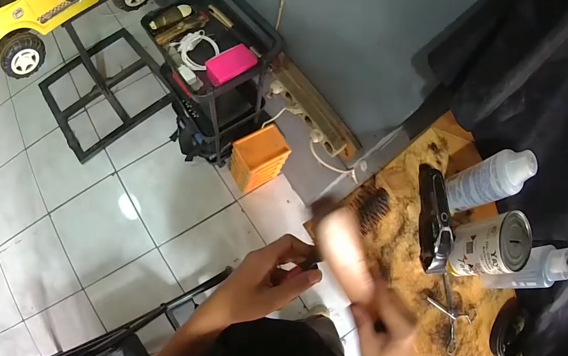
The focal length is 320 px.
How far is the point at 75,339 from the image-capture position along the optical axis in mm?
1032

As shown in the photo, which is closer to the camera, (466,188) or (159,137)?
(466,188)

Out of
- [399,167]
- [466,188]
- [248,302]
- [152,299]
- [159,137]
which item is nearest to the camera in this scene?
[248,302]

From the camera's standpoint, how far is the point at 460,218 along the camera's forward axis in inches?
20.85

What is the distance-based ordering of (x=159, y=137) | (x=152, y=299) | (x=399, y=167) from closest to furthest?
(x=399, y=167) → (x=152, y=299) → (x=159, y=137)

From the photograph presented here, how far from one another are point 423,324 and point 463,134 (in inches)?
12.57

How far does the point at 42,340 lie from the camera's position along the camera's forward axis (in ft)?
3.177

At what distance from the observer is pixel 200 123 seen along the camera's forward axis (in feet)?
3.621

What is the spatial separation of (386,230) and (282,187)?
3.174ft

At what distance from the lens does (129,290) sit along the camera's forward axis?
3.795ft

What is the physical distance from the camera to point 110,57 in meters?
1.458

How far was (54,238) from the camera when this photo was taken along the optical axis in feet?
3.703

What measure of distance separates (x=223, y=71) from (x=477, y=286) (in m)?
0.764

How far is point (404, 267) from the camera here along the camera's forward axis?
0.469 m

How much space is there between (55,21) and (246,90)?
27.39 inches

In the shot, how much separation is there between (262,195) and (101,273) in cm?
79.2

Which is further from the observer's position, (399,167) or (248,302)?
(399,167)

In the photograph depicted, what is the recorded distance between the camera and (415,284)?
46.3 cm

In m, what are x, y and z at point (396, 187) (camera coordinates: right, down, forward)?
(0.186, 0.017, 0.497)

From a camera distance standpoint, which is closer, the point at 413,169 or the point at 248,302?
the point at 248,302

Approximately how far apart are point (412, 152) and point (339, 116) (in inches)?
12.92

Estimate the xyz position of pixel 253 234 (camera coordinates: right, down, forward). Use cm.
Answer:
(-13.0, 24.9, 137.0)

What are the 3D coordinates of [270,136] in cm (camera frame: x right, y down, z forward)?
(-4.7, -15.2, 115.4)
